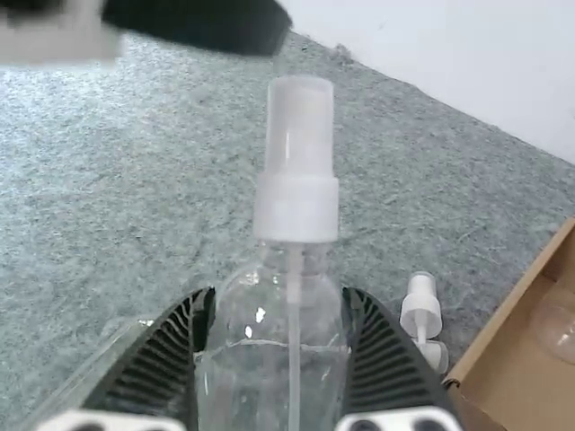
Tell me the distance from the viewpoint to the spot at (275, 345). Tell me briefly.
Relative to the camera, the spot at (275, 345) sits at a depth of 11.8 centimetres.
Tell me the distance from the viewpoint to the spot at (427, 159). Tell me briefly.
Relative to the camera, the spot at (427, 159) sits at a depth of 40.9 centimetres.
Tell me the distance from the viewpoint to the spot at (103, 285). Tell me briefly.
Relative to the camera, the spot at (103, 285) sits at a depth of 27.9 centimetres.
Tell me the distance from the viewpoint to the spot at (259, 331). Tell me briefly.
Relative to the camera, the spot at (259, 331) sits at a depth of 11.8 centimetres.
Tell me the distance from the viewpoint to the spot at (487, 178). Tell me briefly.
Relative to the camera, the spot at (487, 178) sits at a depth of 39.6 centimetres.
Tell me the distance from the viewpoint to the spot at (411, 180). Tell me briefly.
Relative to the camera, the spot at (411, 180) sits at a depth of 39.0 centimetres.
